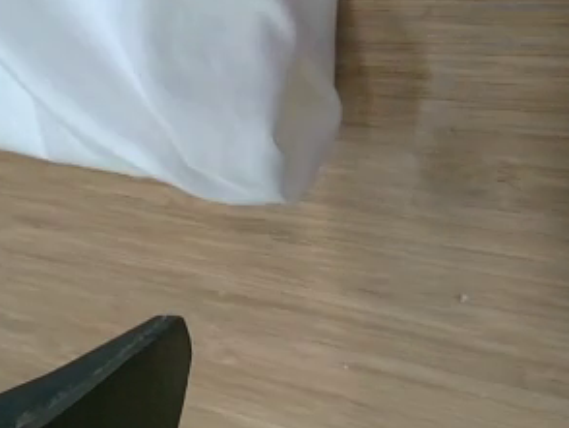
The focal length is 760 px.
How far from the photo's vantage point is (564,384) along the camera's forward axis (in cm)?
16.9

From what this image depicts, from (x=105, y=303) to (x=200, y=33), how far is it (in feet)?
0.442

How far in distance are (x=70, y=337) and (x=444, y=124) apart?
17.5cm

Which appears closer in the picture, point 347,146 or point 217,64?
point 217,64

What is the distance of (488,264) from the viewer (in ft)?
0.559

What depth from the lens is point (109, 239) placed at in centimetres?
25.0

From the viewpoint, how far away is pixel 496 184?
0.162 m

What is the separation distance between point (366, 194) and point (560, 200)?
0.048 m

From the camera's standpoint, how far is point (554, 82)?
5.78 inches

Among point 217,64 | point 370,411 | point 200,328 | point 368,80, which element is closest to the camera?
point 217,64

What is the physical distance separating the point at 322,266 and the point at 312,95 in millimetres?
55

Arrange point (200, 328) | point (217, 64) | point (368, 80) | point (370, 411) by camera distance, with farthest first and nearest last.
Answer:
point (200, 328) → point (370, 411) → point (368, 80) → point (217, 64)

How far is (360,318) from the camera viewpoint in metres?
0.199

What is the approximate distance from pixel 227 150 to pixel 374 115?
3.9cm

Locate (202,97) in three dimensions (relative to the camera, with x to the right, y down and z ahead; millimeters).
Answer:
(-16, -23, 154)

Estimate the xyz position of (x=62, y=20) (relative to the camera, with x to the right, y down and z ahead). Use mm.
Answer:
(-49, -43, 179)

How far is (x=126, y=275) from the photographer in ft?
0.825

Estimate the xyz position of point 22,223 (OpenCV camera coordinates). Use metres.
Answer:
(-0.089, 0.004, 0.275)

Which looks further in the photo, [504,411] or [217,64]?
[504,411]

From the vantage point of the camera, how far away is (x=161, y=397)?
0.447 ft

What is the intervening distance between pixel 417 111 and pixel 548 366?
0.067 m

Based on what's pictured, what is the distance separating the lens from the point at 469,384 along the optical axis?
185mm

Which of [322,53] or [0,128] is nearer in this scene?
[322,53]
